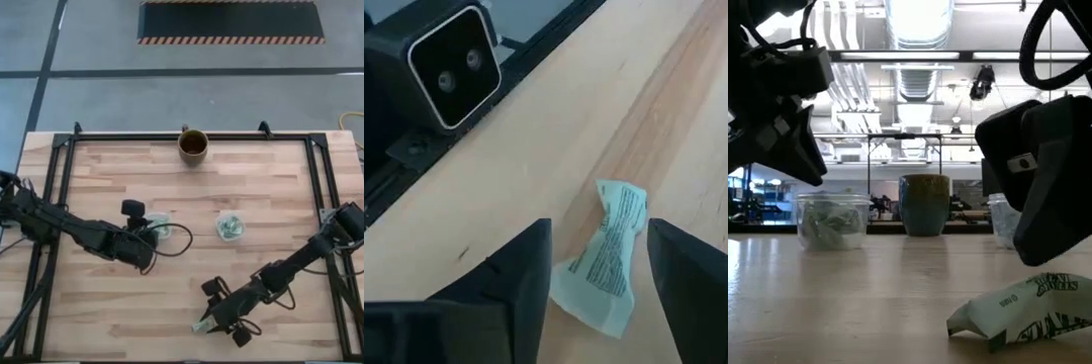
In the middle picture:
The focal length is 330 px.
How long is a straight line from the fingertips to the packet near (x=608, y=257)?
~1.0 cm
